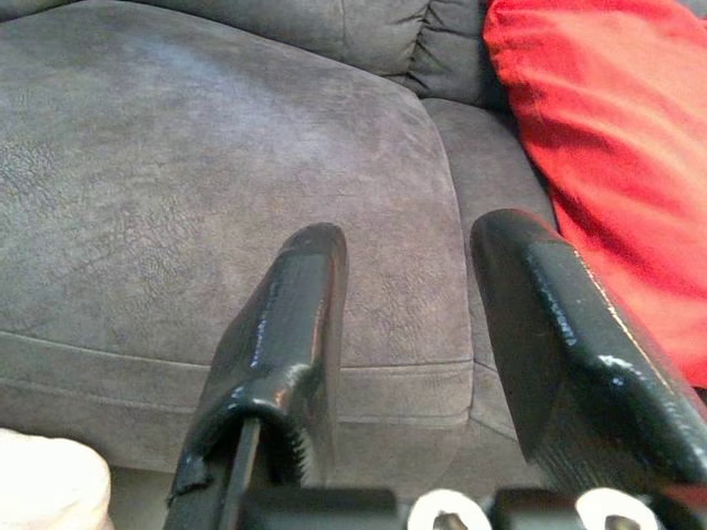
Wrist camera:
Seen from the camera, the point at (164, 157) lies at a depth of 0.323 m.
Seen from the camera, the point at (38, 269) lies at a depth of 0.268 m.
Seen from the camera, the point at (209, 112) lies at a depth of 0.374 m.
Seen from the camera, the point at (248, 127) lies at a depth of 0.376 m.
Seen from the camera, the point at (133, 105) lies at a depth of 0.352 m.
Seen from the camera, the point at (173, 279) lies at a depth of 0.285 m.
The camera is separated from the point at (367, 219) by 0.356 m.
A string stretched from the point at (209, 112) to the point at (173, 279) would measure 0.162 m.
